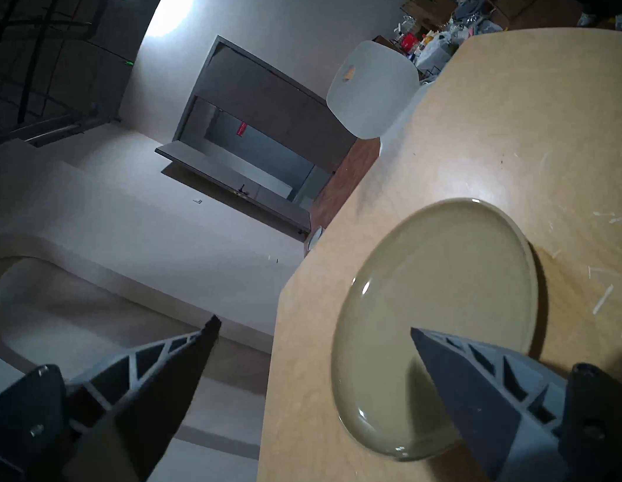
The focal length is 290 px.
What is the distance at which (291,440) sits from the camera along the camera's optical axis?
30.3cm

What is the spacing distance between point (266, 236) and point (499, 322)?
3.235 m

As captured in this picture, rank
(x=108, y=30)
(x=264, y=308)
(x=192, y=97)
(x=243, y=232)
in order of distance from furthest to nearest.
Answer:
1. (x=108, y=30)
2. (x=192, y=97)
3. (x=243, y=232)
4. (x=264, y=308)

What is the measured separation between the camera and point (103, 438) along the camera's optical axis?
0.054 m

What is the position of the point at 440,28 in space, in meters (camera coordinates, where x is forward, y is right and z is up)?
(2.368, 1.193, 1.996)

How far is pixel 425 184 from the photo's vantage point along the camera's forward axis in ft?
1.039

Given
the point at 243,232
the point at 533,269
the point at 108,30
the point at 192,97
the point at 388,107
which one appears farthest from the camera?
the point at 108,30

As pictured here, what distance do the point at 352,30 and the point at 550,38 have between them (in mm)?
3651

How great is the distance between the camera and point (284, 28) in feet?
10.123

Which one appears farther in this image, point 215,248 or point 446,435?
point 215,248

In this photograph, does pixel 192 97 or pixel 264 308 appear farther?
pixel 192 97

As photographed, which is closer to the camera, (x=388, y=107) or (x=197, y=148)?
(x=388, y=107)

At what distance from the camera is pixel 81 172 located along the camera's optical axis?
2.143 meters

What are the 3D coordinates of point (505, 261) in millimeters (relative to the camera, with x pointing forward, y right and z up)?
(168, 123, -12)

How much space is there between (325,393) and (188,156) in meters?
3.680

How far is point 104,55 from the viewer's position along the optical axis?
3.891 metres

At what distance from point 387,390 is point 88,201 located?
2.458 m

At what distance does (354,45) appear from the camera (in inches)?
124.82

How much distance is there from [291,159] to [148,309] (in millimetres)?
4388

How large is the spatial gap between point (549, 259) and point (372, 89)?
137.1 centimetres

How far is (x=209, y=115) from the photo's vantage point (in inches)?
199.85

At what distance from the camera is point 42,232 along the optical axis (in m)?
1.512

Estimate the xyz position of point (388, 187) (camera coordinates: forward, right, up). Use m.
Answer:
(0.398, 0.109, 0.077)
